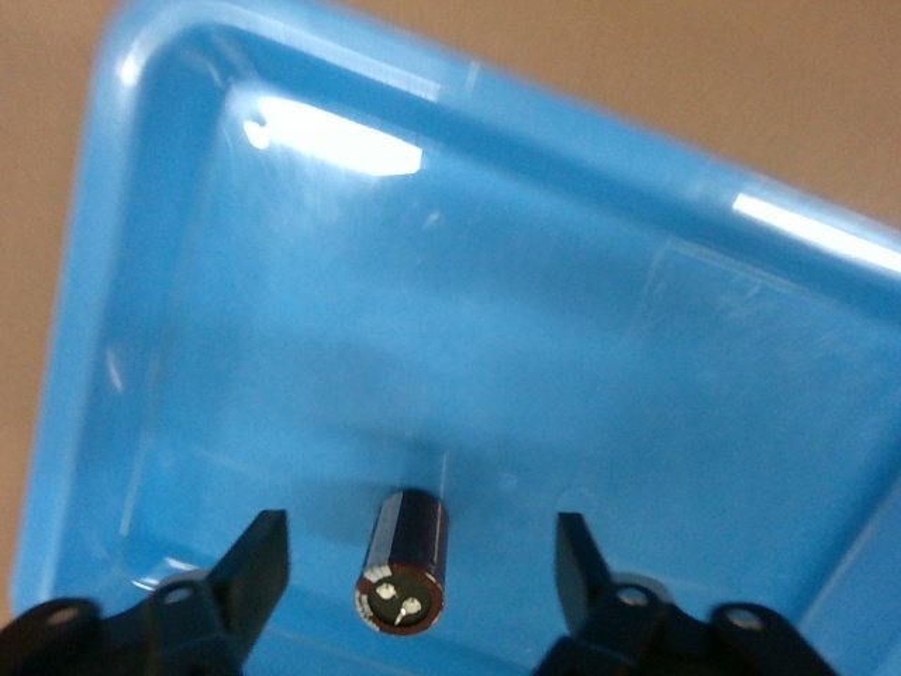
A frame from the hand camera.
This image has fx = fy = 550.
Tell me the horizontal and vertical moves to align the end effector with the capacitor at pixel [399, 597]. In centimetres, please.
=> 0.8 left; 2.3 down
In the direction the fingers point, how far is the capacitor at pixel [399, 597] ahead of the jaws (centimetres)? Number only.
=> 1.3
